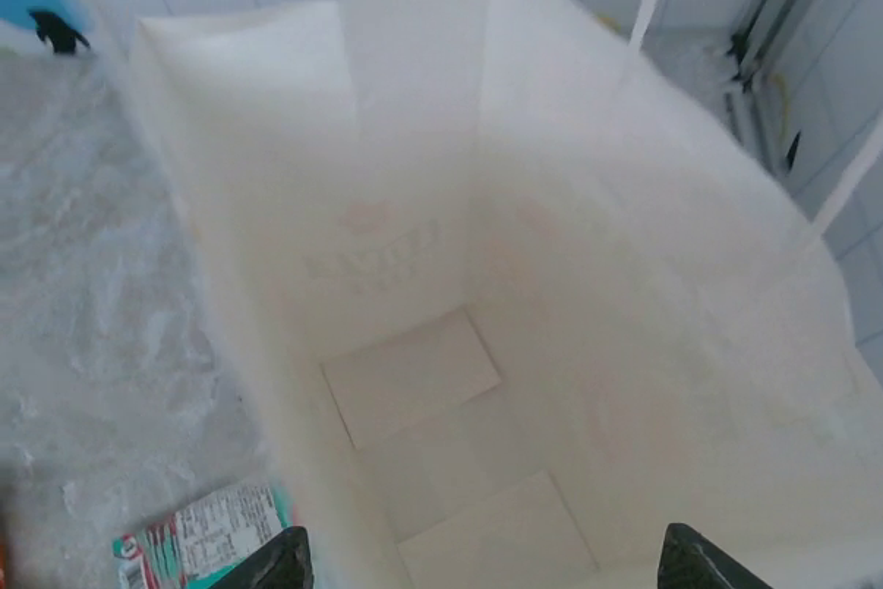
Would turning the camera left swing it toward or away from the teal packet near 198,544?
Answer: toward
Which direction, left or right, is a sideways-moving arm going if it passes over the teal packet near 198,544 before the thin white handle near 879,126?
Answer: right
